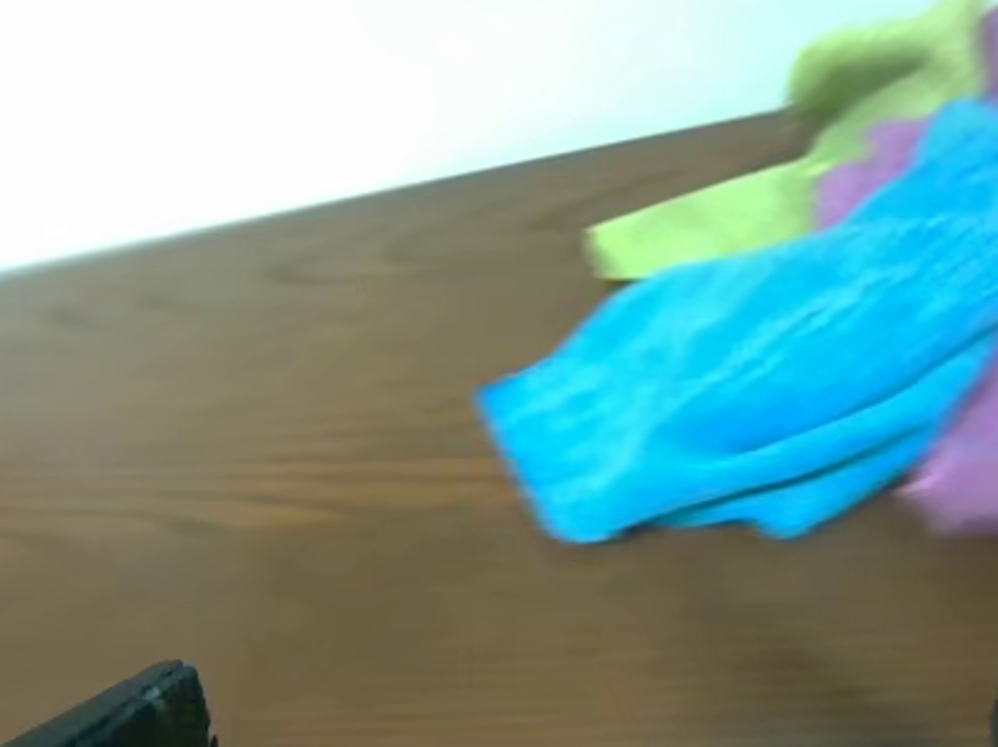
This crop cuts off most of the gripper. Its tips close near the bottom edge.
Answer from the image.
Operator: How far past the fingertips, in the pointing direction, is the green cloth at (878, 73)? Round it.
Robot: 41 centimeters
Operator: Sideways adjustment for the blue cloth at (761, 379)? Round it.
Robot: right 6 centimeters
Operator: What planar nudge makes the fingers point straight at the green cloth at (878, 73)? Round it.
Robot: right 15 centimeters, then up 6 centimeters
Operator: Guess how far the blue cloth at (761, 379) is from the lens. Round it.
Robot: 29 centimeters
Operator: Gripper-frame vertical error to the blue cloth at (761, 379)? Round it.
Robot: down 4 centimeters
